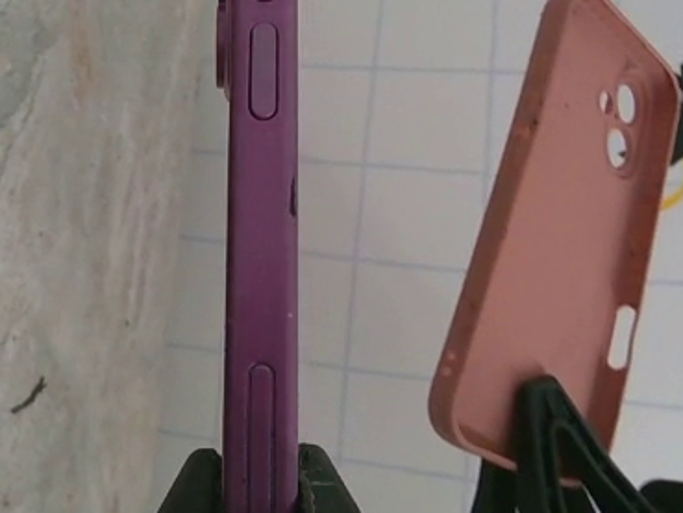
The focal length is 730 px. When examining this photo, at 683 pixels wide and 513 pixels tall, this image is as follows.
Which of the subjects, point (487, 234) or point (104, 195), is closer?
point (487, 234)

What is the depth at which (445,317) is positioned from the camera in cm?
52.3

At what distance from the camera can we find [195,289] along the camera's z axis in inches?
20.75

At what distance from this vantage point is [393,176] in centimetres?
53.1

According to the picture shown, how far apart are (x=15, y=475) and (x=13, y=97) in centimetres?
14.4

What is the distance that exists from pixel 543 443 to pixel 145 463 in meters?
0.286

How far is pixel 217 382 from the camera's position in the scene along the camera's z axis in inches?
20.60

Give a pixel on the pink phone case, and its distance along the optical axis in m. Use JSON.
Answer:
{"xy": [558, 225], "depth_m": 0.236}

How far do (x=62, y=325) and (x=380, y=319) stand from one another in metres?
0.271

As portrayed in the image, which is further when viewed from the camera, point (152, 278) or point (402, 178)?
point (402, 178)

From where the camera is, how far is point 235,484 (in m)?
0.077

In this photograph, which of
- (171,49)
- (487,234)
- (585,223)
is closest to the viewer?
(487,234)

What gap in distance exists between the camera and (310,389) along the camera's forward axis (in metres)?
0.523

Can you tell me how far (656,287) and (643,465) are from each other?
0.118 m

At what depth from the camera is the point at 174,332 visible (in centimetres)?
52.5

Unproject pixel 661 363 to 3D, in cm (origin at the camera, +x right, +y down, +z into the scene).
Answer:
(21.2, 7.1, 51.5)

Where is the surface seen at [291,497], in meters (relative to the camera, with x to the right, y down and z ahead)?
(-0.005, 0.026, 0.078)

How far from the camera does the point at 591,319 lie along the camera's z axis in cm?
25.1

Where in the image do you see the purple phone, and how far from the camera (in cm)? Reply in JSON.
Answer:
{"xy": [260, 252], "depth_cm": 8.0}
